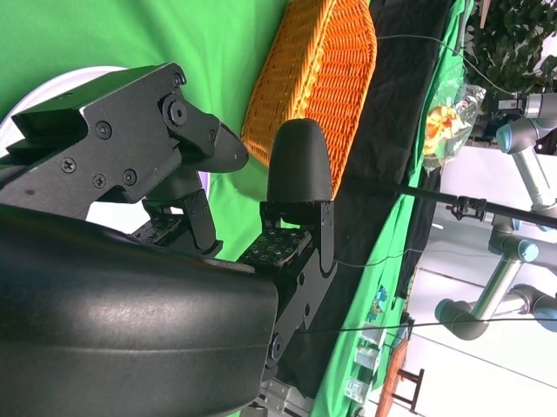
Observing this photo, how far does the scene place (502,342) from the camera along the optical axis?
167.9 cm

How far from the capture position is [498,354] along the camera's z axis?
65.99 inches

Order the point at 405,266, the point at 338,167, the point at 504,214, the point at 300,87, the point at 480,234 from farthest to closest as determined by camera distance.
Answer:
the point at 480,234
the point at 405,266
the point at 504,214
the point at 338,167
the point at 300,87

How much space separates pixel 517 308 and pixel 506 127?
30.37 inches

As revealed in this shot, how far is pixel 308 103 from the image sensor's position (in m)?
0.54

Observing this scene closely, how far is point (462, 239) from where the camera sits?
5.073ft

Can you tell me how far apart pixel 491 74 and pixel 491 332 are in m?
2.83

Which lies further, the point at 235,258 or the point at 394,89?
the point at 394,89

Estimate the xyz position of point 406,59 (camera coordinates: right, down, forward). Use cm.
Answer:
(35.8, -43.1, 97.5)

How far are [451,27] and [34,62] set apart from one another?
1079 mm

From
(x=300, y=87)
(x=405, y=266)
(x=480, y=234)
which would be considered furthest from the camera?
(x=480, y=234)

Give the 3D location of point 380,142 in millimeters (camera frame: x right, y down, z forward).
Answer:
(276, -185, 951)

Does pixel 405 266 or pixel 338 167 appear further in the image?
pixel 405 266

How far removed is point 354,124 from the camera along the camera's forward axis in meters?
0.52

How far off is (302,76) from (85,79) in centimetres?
21.1

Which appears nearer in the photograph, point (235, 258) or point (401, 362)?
point (235, 258)

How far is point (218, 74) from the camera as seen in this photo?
1.198 ft

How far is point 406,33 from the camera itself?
98.9 centimetres

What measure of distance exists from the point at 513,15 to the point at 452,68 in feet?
10.74

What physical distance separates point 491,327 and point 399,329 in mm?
621

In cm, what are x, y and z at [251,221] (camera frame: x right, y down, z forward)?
(-4.3, 1.9, 47.7)

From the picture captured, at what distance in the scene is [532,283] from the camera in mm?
1473

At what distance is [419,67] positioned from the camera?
95.3cm
